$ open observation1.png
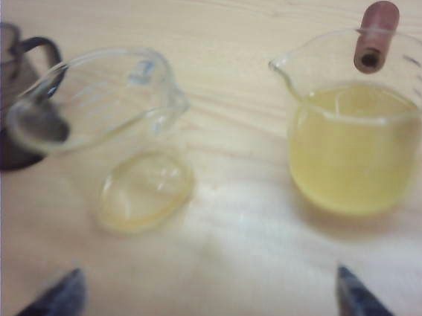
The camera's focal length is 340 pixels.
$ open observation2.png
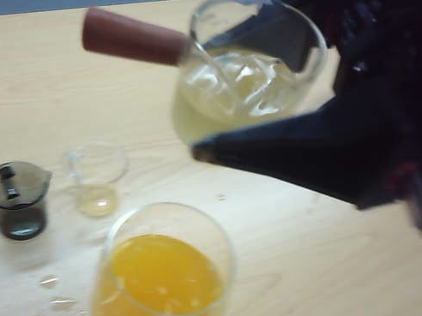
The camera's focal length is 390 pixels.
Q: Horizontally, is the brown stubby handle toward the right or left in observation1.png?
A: right
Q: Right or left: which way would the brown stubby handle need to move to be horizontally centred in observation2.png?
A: right
